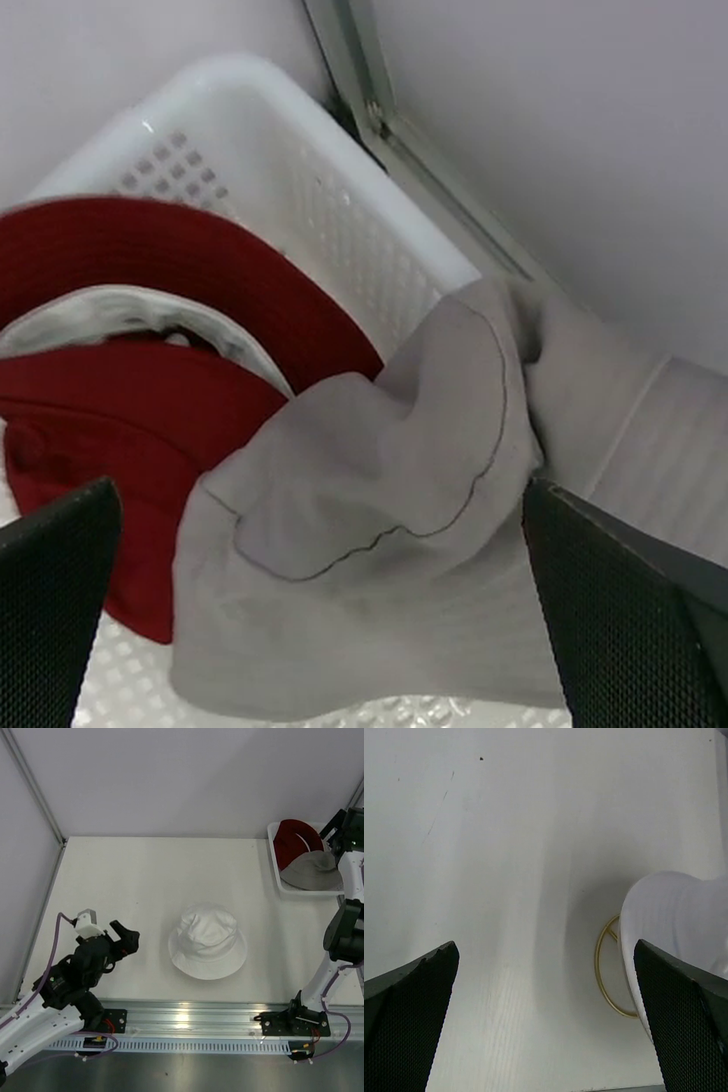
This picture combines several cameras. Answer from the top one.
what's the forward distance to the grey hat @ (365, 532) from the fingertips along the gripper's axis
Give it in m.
0.040 m.

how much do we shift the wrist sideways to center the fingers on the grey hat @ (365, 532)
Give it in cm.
Right by 1.4 cm.

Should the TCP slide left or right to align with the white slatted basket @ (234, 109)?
Left.

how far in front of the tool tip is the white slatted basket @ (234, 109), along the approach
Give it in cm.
23.5 cm.

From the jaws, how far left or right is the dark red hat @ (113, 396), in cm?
Left by 10.2 cm.

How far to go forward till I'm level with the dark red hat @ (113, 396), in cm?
13.0 cm.

